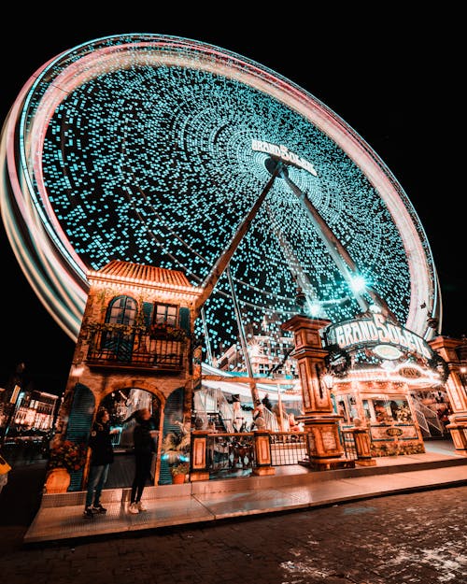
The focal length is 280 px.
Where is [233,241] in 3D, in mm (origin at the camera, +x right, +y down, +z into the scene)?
(-26, -2767, 15477)

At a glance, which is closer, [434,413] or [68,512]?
[68,512]

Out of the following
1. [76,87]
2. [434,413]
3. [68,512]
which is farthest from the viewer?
[434,413]

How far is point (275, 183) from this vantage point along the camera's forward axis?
21.2 meters

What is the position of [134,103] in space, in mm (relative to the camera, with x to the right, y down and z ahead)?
(-5928, -11244, 16812)

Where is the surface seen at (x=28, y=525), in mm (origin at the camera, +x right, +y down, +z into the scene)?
(-4085, 4653, 5621)

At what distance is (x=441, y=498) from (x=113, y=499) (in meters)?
7.74

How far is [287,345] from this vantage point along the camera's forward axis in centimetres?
5297

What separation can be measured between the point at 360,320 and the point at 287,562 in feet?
31.0

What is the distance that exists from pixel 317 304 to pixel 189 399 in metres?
13.2

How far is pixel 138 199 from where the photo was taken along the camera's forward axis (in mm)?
16266

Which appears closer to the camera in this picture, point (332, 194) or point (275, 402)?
point (332, 194)

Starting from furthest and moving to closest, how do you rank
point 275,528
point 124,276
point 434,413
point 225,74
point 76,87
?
point 434,413, point 225,74, point 76,87, point 124,276, point 275,528

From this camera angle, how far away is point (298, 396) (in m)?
22.3

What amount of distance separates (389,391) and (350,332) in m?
5.25

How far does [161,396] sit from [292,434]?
5179 millimetres

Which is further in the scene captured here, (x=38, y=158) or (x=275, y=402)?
(x=275, y=402)

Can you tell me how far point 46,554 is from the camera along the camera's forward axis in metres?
4.10

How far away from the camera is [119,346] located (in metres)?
9.30

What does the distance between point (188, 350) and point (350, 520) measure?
22.5ft

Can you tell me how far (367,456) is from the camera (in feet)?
32.6

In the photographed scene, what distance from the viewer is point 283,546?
4.12m

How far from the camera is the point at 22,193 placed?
11.7 metres
